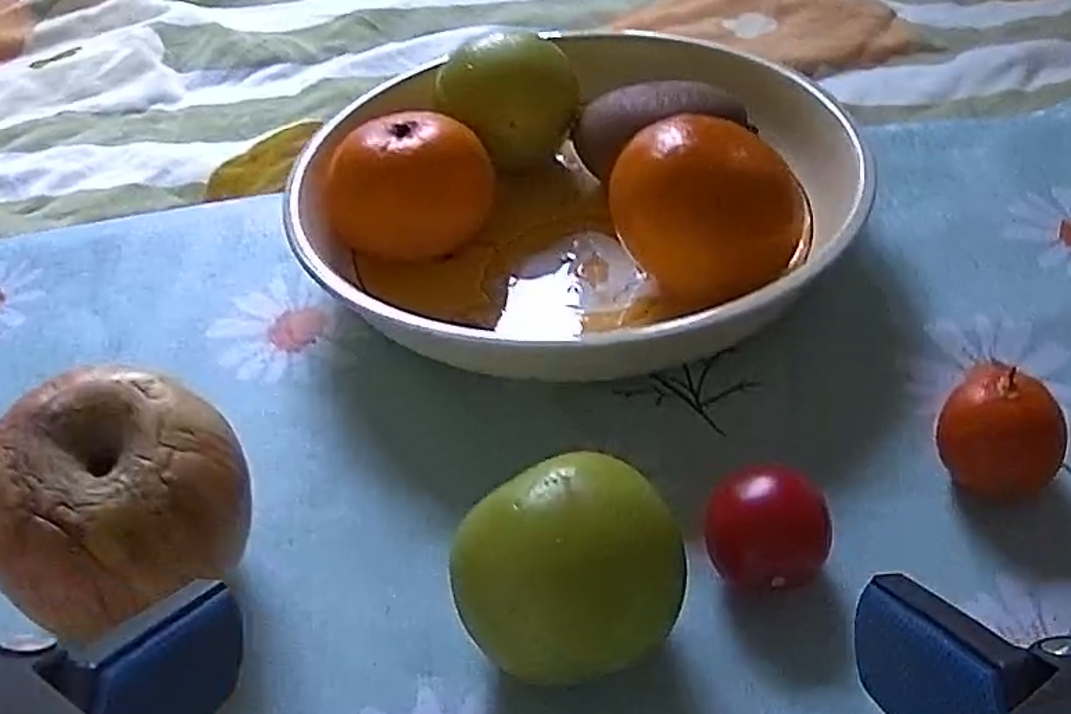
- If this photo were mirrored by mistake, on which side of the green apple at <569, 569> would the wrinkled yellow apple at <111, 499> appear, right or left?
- Right.
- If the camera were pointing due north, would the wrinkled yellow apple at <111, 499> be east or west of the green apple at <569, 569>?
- West.
